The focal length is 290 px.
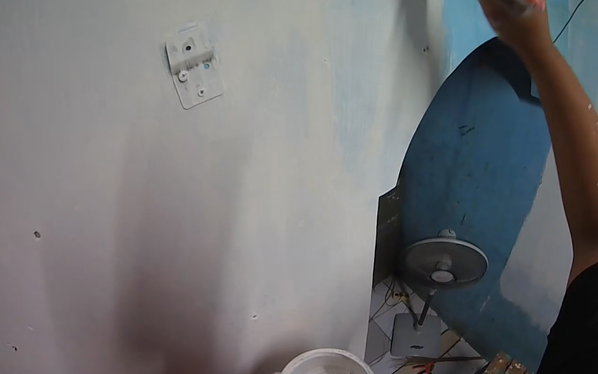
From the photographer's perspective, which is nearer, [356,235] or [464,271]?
[356,235]

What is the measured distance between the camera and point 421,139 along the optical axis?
5.019 feet

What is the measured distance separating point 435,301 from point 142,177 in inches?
85.97

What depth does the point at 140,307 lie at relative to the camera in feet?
0.94

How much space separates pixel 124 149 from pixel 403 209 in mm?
1845

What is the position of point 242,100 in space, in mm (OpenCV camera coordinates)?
(-53, -81, 256)

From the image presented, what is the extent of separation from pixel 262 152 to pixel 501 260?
5.150 feet

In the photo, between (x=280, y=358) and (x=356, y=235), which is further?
(x=280, y=358)

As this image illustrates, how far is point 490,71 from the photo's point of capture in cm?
102.4

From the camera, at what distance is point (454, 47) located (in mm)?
345

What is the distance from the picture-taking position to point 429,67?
341 mm

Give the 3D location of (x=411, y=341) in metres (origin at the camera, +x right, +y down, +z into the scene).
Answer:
(0.786, 1.088, 1.712)

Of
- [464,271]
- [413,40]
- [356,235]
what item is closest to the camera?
[413,40]

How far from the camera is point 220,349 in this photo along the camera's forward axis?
40.0cm

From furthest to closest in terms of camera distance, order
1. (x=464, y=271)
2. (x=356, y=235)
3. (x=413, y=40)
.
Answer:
(x=464, y=271) → (x=356, y=235) → (x=413, y=40)

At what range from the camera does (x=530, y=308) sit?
106.0 centimetres

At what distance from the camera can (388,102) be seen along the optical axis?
0.34m

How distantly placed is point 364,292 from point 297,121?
0.37 m

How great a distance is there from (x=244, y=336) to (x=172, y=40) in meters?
0.42

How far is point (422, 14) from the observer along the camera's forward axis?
11.62 inches

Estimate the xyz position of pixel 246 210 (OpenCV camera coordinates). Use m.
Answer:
(-0.057, 0.025, 0.312)

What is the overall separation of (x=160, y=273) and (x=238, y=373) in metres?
0.32
